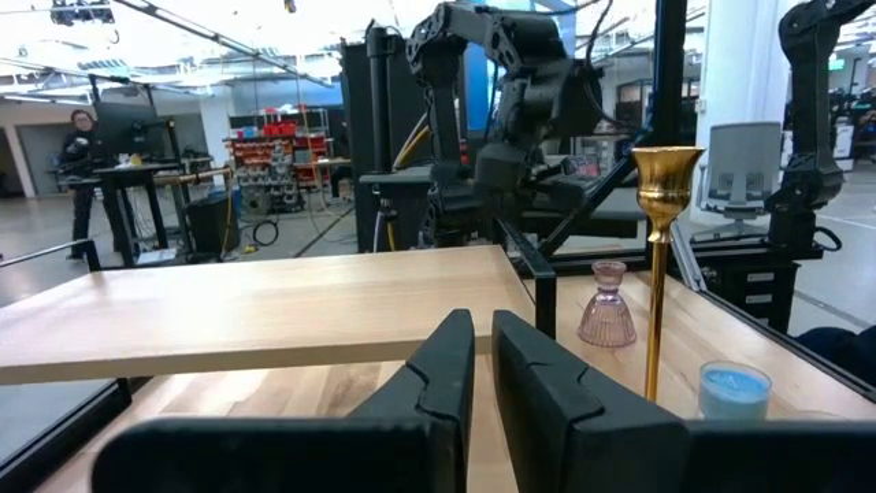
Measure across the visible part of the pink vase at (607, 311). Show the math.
Actual span ~ 11.6 cm
Opposite edges: (607, 260), (607, 347)
Apparent span = 347 - 260 = 87 px
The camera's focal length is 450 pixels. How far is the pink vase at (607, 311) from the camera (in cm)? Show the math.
Depth = focal length * actual span / apparent span = 450 * 11.6 / 87 = 60.0 cm
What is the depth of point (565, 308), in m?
0.70
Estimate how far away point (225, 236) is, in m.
3.53
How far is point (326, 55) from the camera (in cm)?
413.7
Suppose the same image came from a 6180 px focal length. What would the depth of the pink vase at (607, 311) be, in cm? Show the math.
Depth = focal length * actual span / apparent span = 6180 * 11.6 / 87 = 824.0 cm
